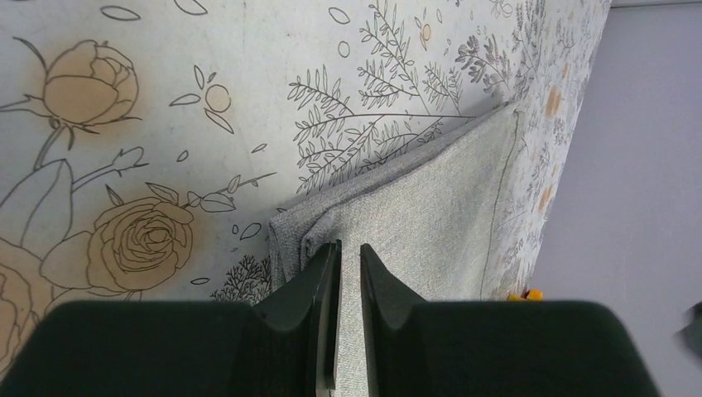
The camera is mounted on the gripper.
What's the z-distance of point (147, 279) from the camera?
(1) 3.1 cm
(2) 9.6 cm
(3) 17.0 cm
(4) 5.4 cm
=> (2) 9.6 cm
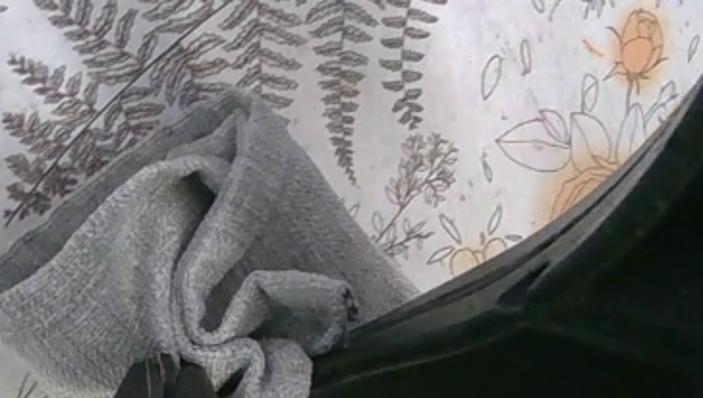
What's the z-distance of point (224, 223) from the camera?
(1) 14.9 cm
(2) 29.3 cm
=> (1) 14.9 cm
